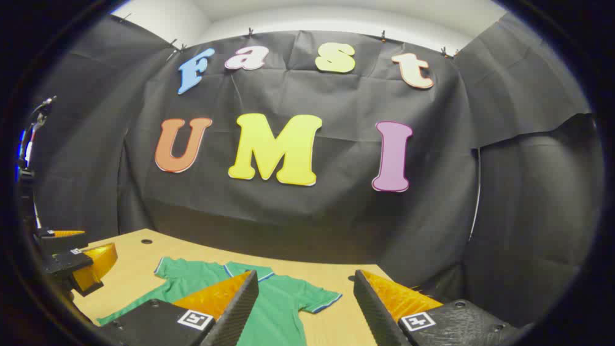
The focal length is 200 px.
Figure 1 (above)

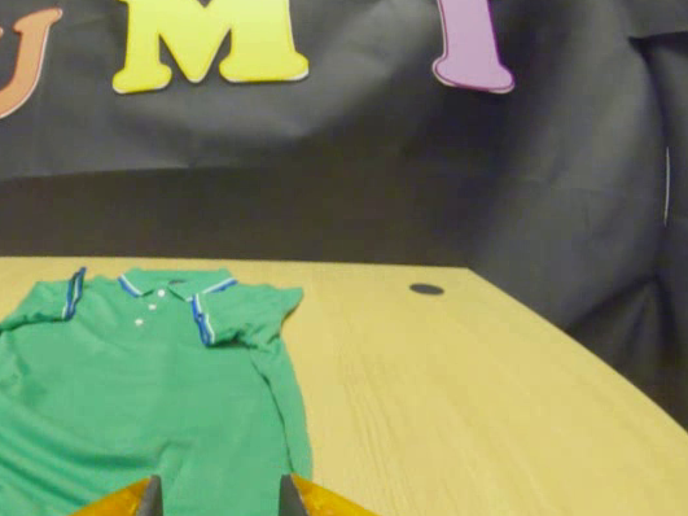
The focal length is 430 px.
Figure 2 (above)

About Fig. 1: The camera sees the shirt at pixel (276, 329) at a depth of 30.2 cm.
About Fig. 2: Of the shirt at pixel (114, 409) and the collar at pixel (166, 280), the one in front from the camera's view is the shirt.
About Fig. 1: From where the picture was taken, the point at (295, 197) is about 73.1 cm away.
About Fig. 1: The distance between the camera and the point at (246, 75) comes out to 85.3 cm.
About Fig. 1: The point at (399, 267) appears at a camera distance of 67.0 cm.
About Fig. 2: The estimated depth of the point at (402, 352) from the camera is 41.9 cm.
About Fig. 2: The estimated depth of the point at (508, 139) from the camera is 68.2 cm.
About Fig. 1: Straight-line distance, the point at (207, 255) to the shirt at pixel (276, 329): 47.0 cm.
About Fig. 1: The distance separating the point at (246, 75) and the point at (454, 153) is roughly 106.9 cm.
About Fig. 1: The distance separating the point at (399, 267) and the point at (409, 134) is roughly 62.9 cm.
